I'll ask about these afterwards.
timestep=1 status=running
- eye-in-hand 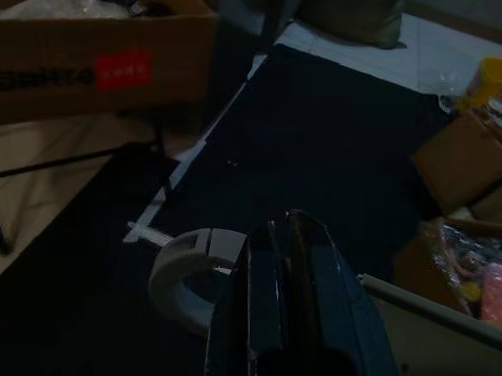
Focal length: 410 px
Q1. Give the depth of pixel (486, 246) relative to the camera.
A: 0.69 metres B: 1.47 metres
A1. A

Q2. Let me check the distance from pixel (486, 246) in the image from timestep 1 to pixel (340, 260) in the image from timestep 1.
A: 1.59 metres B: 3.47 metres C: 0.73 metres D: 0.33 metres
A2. C

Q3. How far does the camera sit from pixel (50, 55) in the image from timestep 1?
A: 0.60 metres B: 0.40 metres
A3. A

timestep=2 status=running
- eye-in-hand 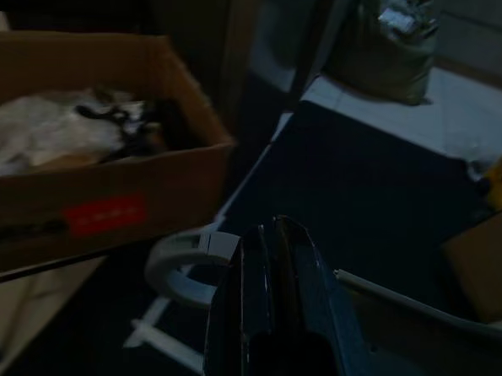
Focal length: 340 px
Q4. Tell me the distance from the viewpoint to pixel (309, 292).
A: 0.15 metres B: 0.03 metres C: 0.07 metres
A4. C

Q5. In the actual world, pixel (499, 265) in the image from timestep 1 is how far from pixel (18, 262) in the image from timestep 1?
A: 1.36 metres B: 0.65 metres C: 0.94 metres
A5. C

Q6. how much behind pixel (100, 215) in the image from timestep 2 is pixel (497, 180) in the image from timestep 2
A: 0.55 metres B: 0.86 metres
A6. B

